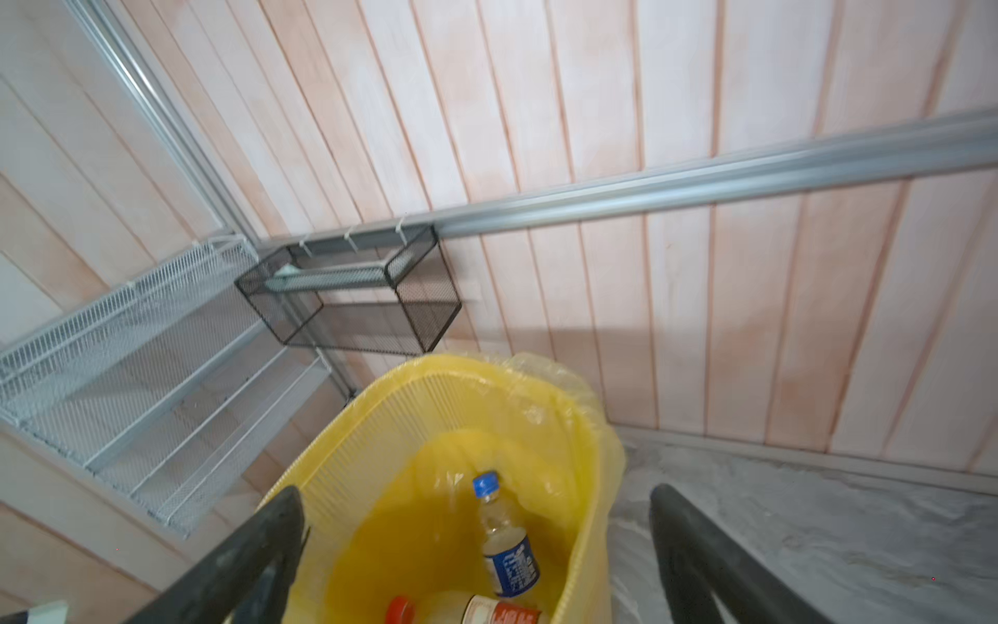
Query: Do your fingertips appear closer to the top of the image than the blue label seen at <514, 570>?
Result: Yes
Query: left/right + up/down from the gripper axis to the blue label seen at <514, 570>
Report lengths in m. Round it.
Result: Right by 0.04 meters, down by 0.29 meters
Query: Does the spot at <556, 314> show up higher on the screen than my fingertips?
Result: Yes
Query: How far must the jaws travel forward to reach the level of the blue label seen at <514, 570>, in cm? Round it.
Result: 14 centimeters
